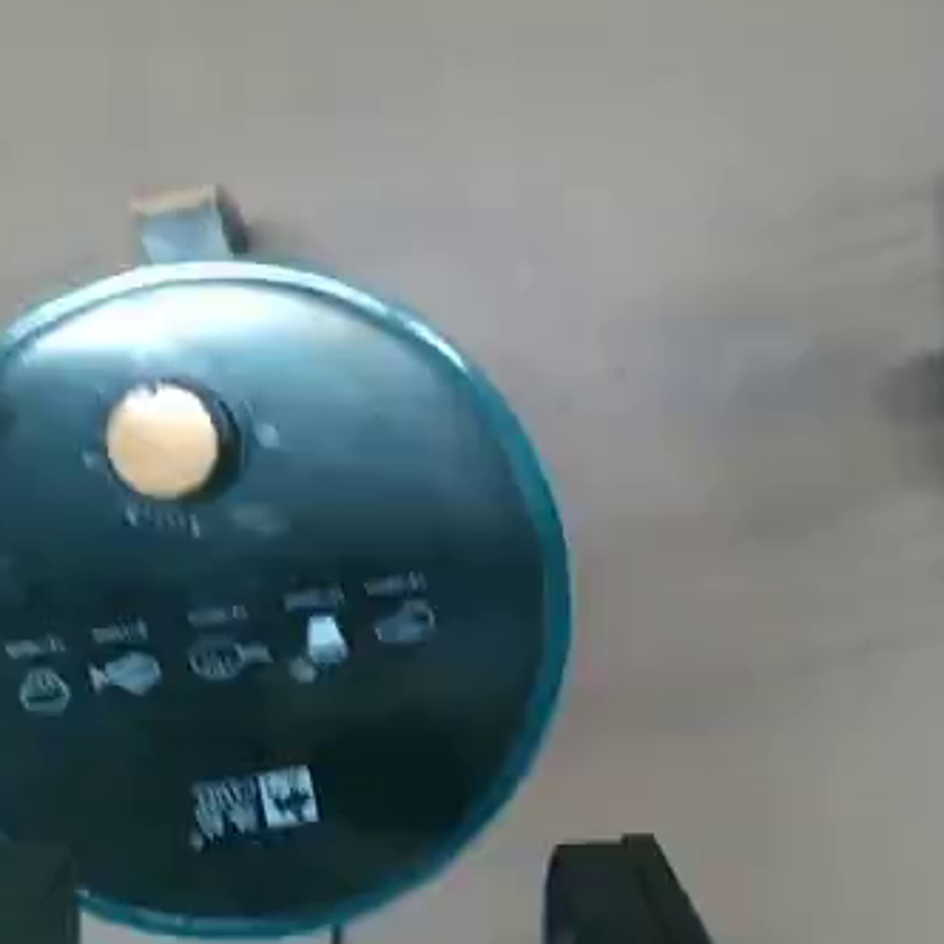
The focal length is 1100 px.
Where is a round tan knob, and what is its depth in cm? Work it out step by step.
Location: (163, 439)
Edge pixels: (122, 400), (205, 482)
Size in the image = √((205 - 122)² + (482 - 400)²) = 117 px
Physical size ≈ 3.2 cm
Depth = focal length · physical size / size in the image = 1100 · 3.2 / 117 = 30.1 cm
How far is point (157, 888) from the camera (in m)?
0.34
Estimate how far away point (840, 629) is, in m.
0.60
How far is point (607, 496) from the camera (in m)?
0.59
